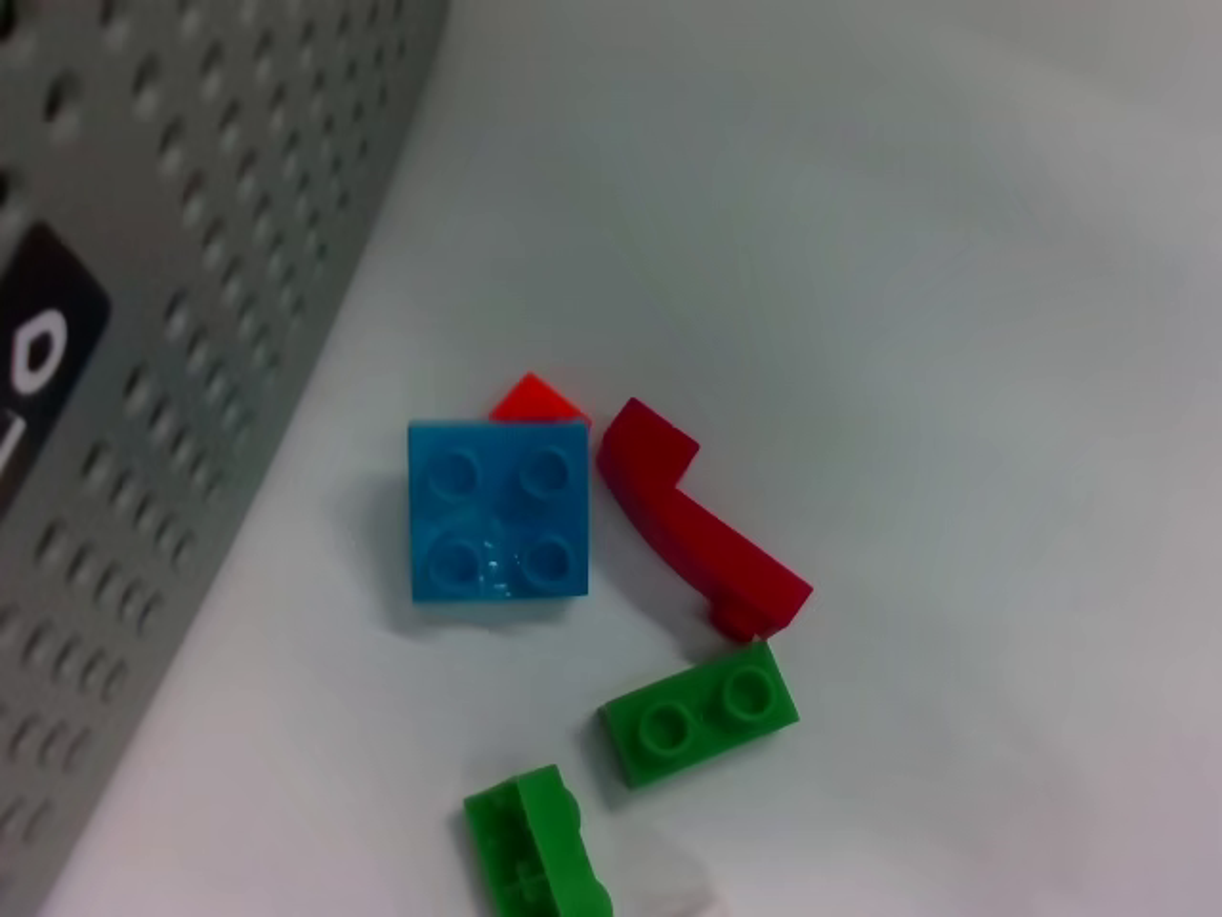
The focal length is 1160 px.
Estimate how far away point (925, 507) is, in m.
0.22
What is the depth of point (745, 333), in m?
0.23
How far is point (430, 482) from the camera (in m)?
0.19
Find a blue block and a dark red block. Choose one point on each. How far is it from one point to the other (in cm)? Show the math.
Blue block: at (499, 491), depth ≈ 19.8 cm
Dark red block: at (757, 597), depth ≈ 20.2 cm
Gap across the image ≈ 4.8 cm
Depth gap = 20.2 - 19.8 = 0.4 cm
Total distance = √(gap across the image² + depth gap²) = √(4.8² + 0.4²) = 4.8 cm
